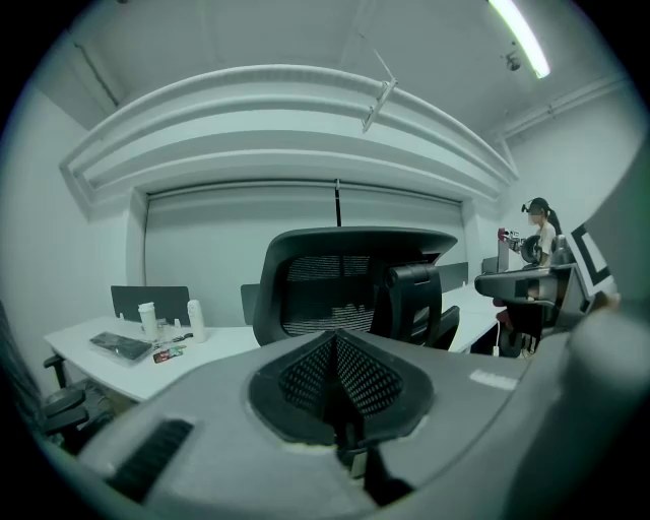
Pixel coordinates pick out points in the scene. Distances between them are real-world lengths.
Between pixel column 272, row 236 and pixel column 196, row 308, how far is it?
roughly 0.68 m
Between pixel column 241, row 149 and pixel column 409, row 205, how far is it?
roughly 1.52 m
Between pixel column 384, row 192 and pixel column 453, row 186, how far is it?
roughly 0.85 m
What's the distance to pixel column 409, row 205 from the camera position?
1.35 m, roughly.
Find the depth of pixel column 241, row 149.
About 0.88 m from the camera.
